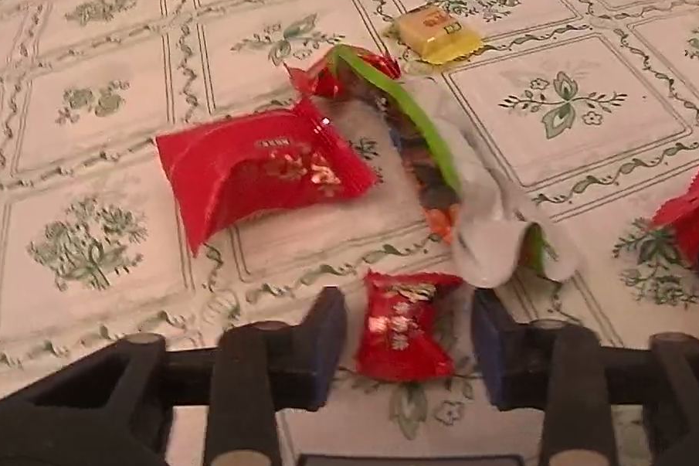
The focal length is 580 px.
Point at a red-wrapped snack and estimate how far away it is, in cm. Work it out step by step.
Position in the image: (397, 349)
Edge pixels: (403, 381), (412, 273)
Size in pixels = √((412 - 403)² + (381 - 273)²) = 108 px
Actual size ≈ 3.0 cm
Depth = focal length × actual size / size in pixels = 580 × 3.0 / 108 = 16.1 cm
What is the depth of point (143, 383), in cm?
7.5
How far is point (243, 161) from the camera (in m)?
0.18
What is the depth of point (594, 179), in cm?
20.6
